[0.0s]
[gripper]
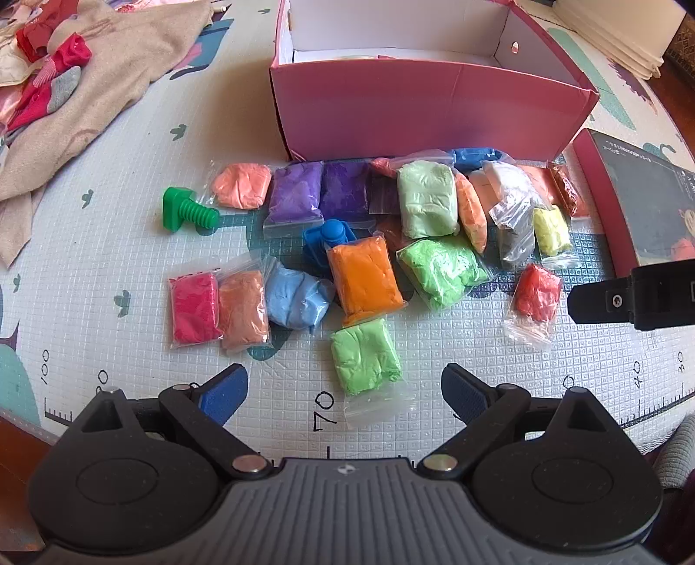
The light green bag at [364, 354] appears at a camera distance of 218 millimetres.
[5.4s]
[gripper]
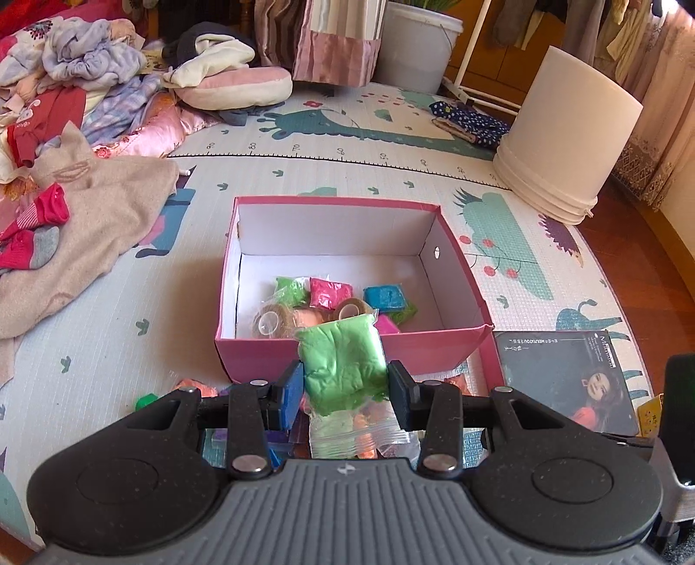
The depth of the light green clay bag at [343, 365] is 148 millimetres.
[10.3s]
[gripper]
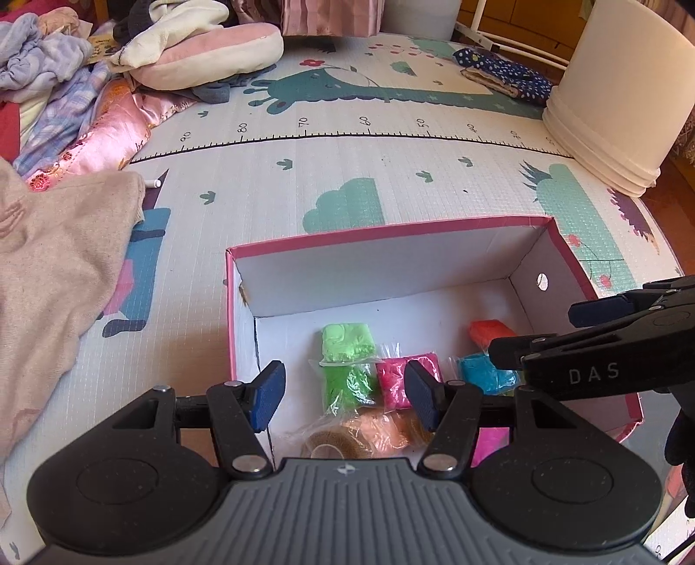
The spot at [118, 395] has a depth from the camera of 251 millimetres.
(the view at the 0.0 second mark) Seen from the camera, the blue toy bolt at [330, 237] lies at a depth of 209 millimetres.
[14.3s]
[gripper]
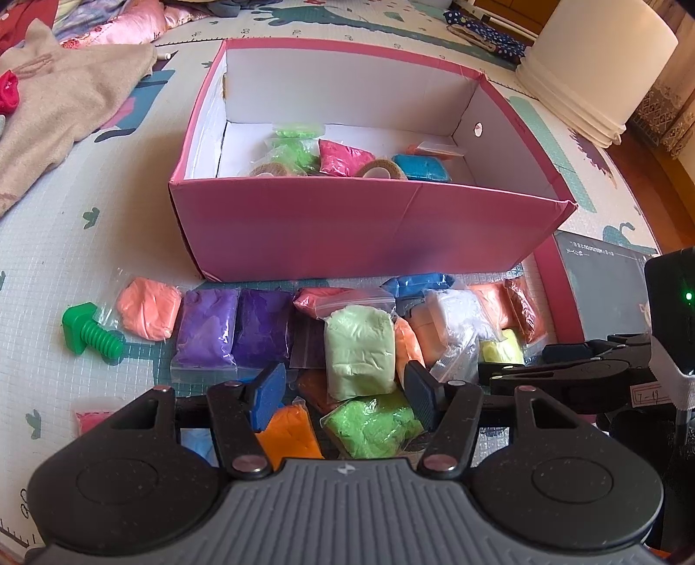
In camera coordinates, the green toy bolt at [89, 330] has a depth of 180 millimetres.
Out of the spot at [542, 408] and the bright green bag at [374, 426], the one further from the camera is the bright green bag at [374, 426].
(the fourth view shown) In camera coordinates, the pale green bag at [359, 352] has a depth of 192 millimetres.
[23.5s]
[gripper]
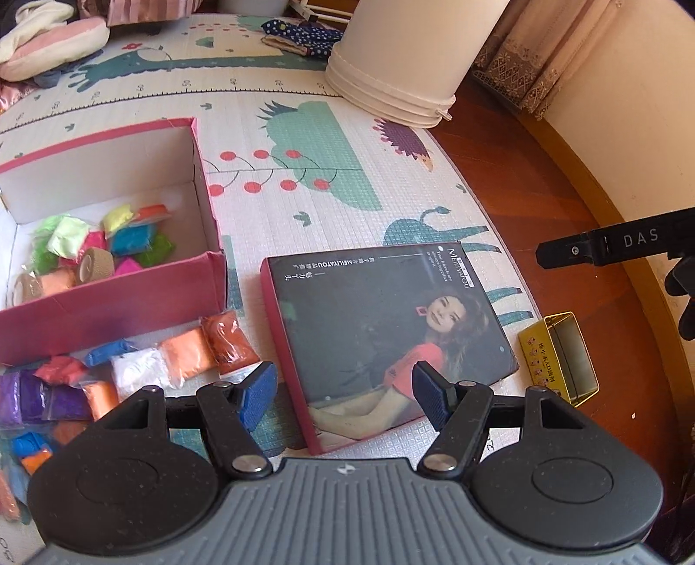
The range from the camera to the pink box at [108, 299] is 209 millimetres.
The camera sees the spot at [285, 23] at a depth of 748 millimetres.
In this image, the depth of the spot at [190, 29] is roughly 672 millimetres.
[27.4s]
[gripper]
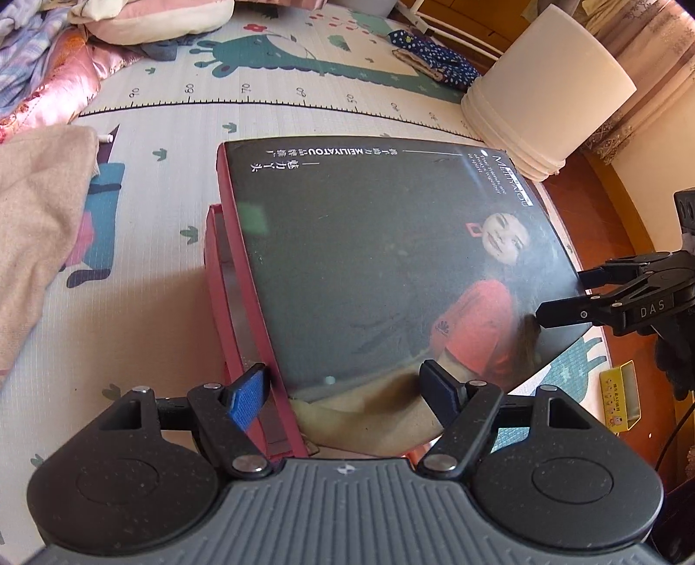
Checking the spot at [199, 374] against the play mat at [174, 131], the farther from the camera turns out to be the play mat at [174, 131].
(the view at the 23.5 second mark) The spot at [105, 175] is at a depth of 303 millimetres.
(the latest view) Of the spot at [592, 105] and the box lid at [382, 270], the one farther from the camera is the spot at [592, 105].
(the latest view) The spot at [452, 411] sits 104 millimetres from the camera.
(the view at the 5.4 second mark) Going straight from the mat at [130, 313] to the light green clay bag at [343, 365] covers 376 millimetres.
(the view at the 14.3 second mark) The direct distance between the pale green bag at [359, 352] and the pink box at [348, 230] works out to 74 millimetres.
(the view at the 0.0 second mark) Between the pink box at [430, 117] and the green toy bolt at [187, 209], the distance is 215 millimetres.
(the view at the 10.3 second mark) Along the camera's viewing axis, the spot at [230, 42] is 441 millimetres out.
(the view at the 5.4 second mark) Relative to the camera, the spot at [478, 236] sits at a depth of 586 millimetres.
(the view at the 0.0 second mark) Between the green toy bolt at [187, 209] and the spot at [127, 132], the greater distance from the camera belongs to the spot at [127, 132].
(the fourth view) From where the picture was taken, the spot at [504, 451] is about 59 millimetres away.
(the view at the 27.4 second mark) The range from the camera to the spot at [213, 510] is 45 millimetres.
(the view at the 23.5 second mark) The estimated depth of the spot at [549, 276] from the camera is 587 millimetres.
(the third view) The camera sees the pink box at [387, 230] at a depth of 230 millimetres.
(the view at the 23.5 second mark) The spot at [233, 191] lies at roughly 411 millimetres from the camera.
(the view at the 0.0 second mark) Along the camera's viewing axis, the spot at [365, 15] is 288 millimetres out.
